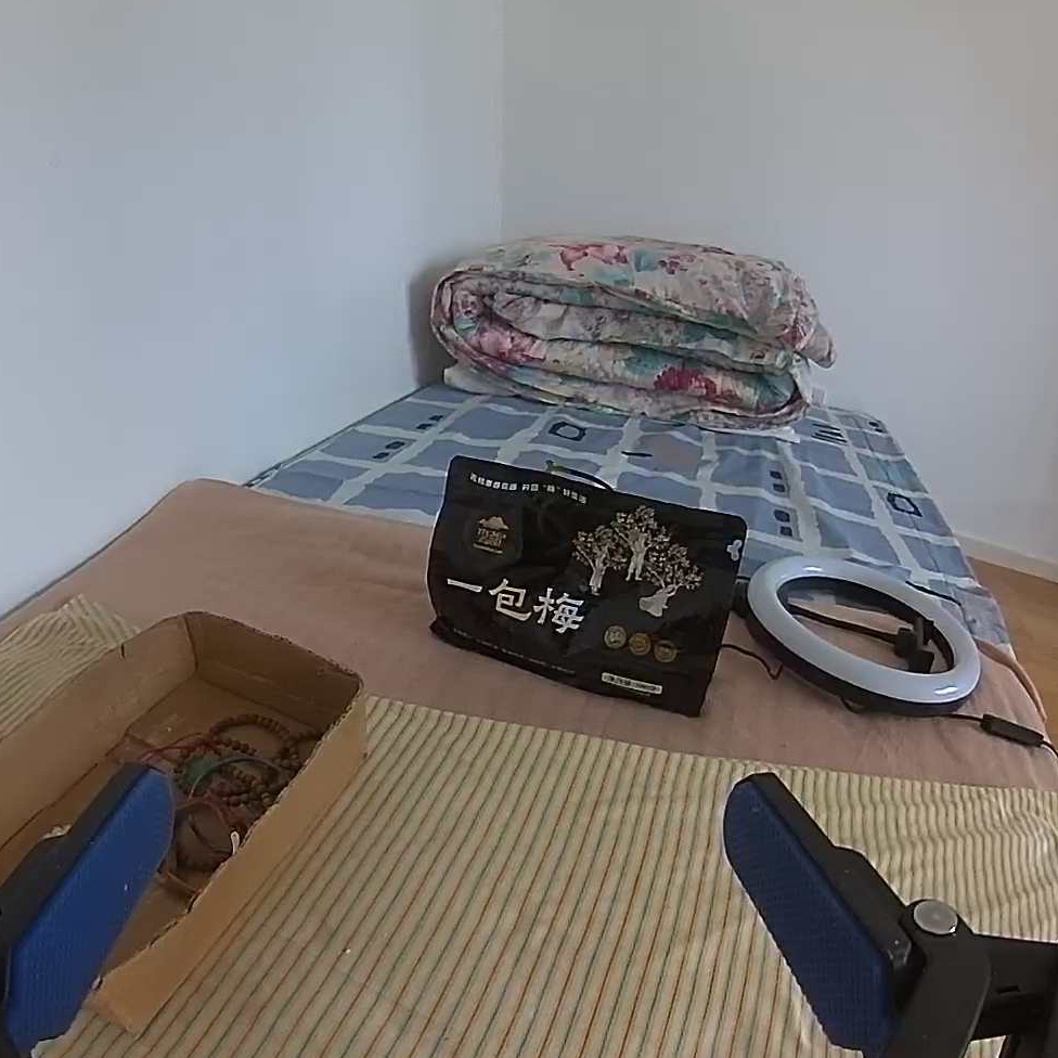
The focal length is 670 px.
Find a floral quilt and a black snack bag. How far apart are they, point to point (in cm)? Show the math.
Floral quilt: at (710, 337), depth ≈ 105.8 cm
Black snack bag: at (578, 581), depth ≈ 49.1 cm
Gap across the image ≈ 56.5 cm
Depth gap = 105.8 - 49.1 = 56.7 cm
Total distance = √(gap across the image² + depth gap²) = √(56.5² + 56.7²) = 80.0 cm
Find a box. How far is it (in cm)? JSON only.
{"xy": [186, 674], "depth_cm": 48.3}
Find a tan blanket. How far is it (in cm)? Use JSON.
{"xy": [505, 997], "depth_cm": 28.4}
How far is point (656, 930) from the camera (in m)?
0.31
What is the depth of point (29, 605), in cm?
57.2
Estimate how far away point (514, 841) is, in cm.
37.4
